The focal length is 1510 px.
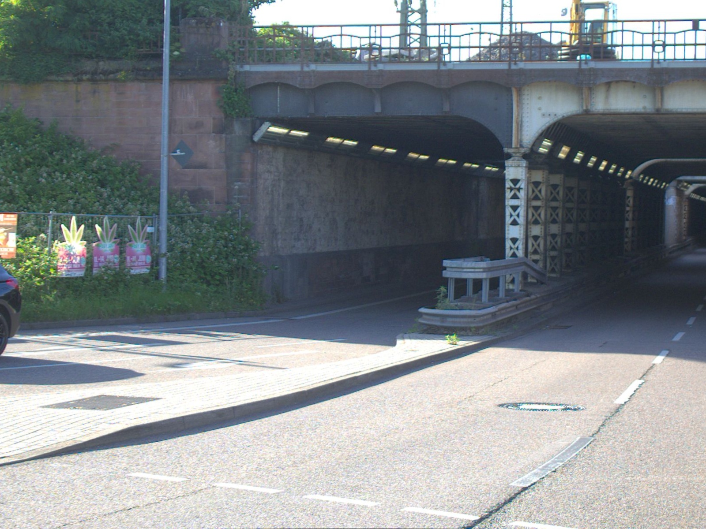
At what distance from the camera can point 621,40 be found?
39.4 metres

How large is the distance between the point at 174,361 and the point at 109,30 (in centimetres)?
1724

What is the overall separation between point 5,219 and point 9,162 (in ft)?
24.4

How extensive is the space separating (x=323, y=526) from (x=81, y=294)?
21.3 m

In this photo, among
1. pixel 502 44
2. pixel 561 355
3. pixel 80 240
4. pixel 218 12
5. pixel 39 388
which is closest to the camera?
pixel 39 388

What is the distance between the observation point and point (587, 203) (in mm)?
43850

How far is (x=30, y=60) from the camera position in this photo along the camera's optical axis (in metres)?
36.1

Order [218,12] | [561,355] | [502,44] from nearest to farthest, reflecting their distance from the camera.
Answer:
[561,355], [502,44], [218,12]

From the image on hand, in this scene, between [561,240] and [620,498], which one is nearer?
[620,498]

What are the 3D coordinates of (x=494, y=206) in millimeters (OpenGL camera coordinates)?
(6052, 2475, -64508)

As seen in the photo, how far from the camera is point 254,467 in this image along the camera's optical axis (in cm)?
1042

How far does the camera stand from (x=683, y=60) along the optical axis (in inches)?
1282

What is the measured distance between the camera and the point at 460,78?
111ft

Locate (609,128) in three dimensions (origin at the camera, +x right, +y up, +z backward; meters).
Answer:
(6.64, 3.50, -39.25)

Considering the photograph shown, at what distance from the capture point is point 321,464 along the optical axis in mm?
10681

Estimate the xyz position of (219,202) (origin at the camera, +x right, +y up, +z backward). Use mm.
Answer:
(-3081, 1420, -34819)

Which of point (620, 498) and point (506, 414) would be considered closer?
point (620, 498)

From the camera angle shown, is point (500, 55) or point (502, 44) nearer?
point (502, 44)

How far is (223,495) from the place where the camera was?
9254 millimetres

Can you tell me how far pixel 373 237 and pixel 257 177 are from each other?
400 inches

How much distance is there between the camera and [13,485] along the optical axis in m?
9.51

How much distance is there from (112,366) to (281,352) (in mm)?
3979

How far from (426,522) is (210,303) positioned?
2330 cm
